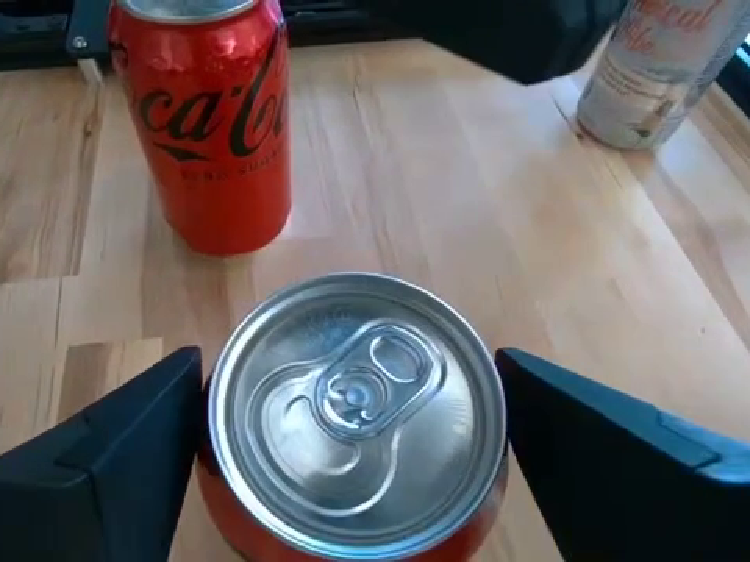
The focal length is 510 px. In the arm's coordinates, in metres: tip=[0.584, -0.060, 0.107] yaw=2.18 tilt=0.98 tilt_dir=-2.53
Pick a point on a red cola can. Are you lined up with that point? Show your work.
Red cola can: at (349, 422)
Spot straight below the gripper: (361, 368)
Error right in the picture ≈ -0.003 m
Error up in the picture ≈ -0.015 m
Picture right, in the arm's axes = (cos(yaw), sin(yaw)) = (cos(2.18), sin(2.18)) = (-0.572, 0.820)
Picture up, in the arm's axes = (-sin(yaw), cos(yaw)) = (-0.820, -0.572)
Move = error right × picture right + error up × picture up = -0.003 × (-0.572, 0.820) + (-0.015) × (-0.820, -0.572) = (0.014, 0.006) m
Target = tip + move = (0.584, -0.060) + (0.014, 0.006) = (0.598, -0.054) m
Distance to move = √(0.014² + 0.006²) = 0.015 m
Lined up (within 0.02 m)? 0.015 < 0.02, so yes
